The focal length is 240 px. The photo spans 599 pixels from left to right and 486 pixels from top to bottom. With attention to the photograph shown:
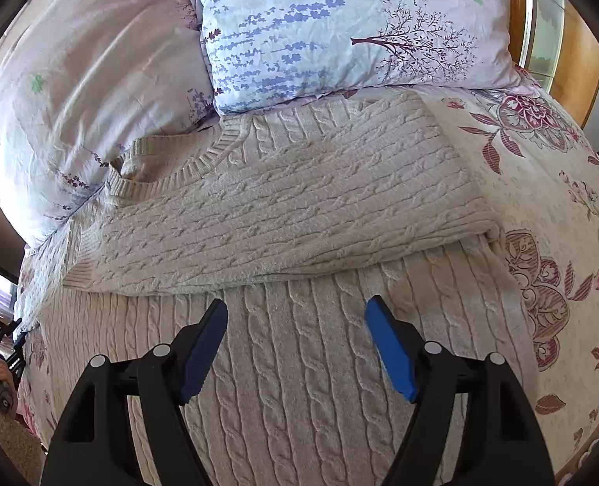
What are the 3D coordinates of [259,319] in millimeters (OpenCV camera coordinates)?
(-22, 42, 127)

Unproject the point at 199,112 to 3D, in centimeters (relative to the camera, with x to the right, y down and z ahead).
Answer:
(-11.3, -14.8, 22.6)

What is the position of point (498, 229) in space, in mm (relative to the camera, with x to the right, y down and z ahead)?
(117, -7, 106)

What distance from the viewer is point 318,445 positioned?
0.09m

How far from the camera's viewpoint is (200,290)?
14.3 centimetres

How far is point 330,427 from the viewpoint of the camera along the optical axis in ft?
0.31

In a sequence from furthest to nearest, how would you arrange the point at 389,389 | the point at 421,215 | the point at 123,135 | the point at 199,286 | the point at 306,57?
the point at 123,135, the point at 306,57, the point at 199,286, the point at 421,215, the point at 389,389

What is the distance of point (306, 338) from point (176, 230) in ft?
0.42

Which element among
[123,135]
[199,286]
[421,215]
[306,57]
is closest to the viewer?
[421,215]

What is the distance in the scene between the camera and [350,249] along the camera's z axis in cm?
12.8

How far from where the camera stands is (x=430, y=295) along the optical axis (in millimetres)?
116

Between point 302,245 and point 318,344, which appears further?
point 302,245

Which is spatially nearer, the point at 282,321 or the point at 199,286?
the point at 282,321

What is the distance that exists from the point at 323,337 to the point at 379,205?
0.267 feet

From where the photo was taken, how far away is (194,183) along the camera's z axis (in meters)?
0.19

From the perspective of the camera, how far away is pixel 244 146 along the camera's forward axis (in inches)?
7.81

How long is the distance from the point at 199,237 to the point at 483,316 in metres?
0.19

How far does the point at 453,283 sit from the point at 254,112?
23.3 cm

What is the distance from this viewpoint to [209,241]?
15.9cm

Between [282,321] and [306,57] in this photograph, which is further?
[306,57]

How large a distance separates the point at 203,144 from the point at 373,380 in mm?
250

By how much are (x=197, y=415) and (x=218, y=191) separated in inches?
6.33

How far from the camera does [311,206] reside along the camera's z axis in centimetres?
15.1
